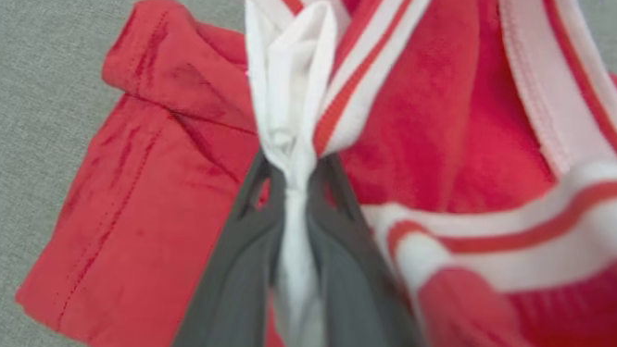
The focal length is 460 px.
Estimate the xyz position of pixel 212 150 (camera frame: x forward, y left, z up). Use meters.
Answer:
(0.193, 0.041, 0.010)

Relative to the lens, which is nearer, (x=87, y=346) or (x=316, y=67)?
(x=316, y=67)

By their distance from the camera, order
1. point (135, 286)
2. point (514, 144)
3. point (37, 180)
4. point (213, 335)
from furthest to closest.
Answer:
point (37, 180), point (135, 286), point (514, 144), point (213, 335)

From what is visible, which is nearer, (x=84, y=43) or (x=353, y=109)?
(x=353, y=109)

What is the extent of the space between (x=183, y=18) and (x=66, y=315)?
133 millimetres

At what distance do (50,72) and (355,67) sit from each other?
0.195 meters

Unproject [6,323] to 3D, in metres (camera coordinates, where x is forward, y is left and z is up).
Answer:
(0.200, 0.132, -0.066)

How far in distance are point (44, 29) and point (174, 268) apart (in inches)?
6.14

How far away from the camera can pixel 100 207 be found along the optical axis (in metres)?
0.193

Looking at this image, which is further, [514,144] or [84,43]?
[84,43]

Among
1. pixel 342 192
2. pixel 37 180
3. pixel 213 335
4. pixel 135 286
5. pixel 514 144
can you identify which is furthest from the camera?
pixel 37 180

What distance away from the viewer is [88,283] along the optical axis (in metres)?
0.186

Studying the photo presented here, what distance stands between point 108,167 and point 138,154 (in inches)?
0.60

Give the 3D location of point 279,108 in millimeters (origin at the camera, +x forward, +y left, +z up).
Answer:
(95, 6, 14)

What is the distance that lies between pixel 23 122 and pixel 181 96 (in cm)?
9.3

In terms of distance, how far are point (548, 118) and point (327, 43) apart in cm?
10.1

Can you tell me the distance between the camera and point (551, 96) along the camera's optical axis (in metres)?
0.158

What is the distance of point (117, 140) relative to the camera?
201 millimetres

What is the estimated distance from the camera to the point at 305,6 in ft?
0.335

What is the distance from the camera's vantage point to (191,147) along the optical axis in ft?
0.625

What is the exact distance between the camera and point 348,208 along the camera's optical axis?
8.6 centimetres

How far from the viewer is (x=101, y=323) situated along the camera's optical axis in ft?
0.601

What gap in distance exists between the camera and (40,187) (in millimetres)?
211
